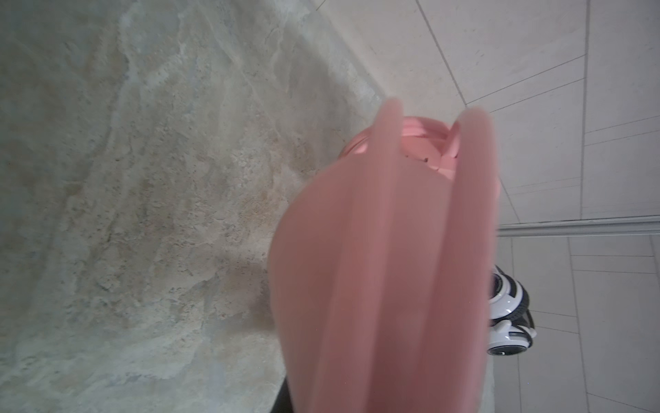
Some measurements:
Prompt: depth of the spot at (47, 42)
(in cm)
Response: 10.6 cm from the camera.

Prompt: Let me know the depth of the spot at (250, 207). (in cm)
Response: The depth is 16.8 cm.

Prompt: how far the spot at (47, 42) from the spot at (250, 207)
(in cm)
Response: Close to 11.9 cm.

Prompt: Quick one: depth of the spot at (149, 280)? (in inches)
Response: 4.9 in from the camera.

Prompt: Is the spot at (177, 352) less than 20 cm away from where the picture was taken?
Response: yes

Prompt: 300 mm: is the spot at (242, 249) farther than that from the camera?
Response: no

